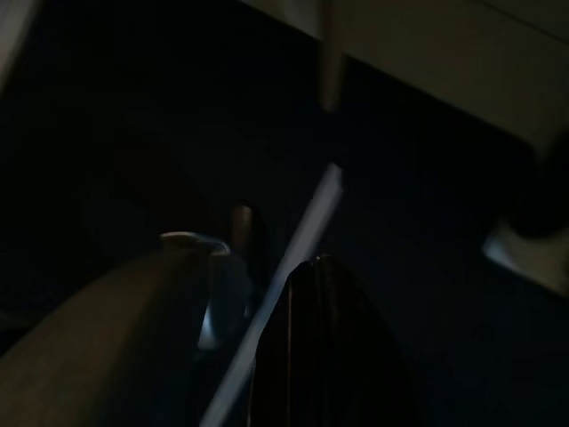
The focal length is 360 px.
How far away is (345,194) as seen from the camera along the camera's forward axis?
59.3cm

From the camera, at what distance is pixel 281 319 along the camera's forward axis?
0.246ft

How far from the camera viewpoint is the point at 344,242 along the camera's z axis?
1.950 ft

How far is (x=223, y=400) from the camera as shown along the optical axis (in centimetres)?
57.9

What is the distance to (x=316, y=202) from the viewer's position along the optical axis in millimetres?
597

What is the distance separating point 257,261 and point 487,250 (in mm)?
376

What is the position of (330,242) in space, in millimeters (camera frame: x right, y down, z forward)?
(79, 57, 596)

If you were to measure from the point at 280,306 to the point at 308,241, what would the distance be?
1.711ft

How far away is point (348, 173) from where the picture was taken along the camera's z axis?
1.945 feet

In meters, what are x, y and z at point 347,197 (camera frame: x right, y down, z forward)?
(0.107, -0.019, 0.593)

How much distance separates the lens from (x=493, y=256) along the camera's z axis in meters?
0.572

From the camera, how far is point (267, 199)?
607 millimetres

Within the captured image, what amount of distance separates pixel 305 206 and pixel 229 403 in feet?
1.126

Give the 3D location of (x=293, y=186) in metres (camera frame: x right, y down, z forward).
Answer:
(0.019, -0.037, 0.602)

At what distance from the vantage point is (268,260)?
60.6cm
